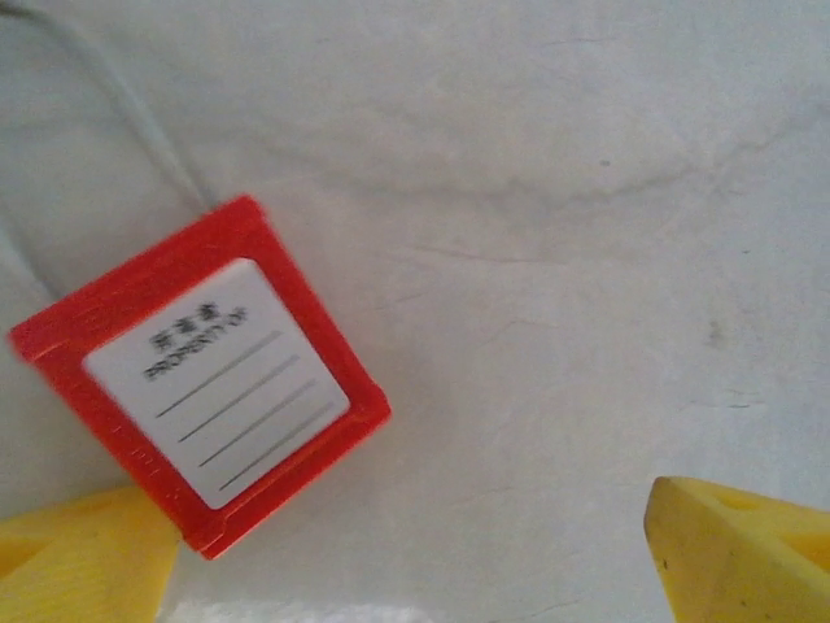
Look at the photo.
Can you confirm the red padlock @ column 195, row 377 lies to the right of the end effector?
No.
